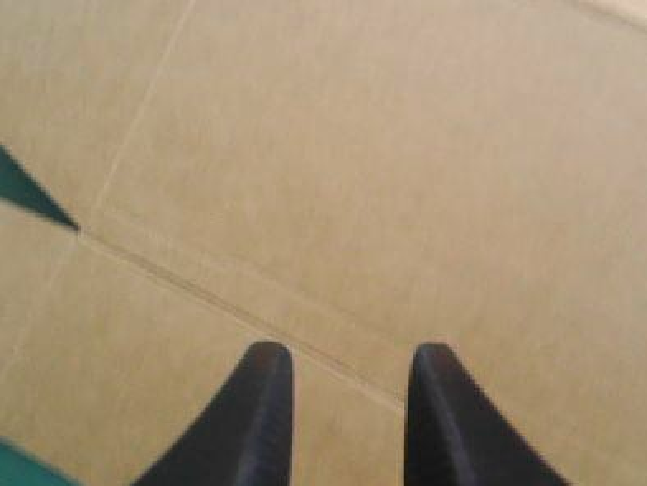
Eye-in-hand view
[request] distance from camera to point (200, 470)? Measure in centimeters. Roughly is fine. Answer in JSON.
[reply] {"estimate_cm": 9}
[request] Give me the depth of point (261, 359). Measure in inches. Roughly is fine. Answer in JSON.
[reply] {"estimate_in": 5}
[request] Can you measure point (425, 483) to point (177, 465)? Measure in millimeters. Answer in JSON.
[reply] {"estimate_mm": 33}
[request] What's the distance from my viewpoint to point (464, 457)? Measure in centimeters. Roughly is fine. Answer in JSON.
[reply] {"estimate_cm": 9}
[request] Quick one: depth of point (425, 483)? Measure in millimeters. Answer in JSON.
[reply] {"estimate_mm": 103}
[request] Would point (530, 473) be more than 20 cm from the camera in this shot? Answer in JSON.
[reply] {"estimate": false}
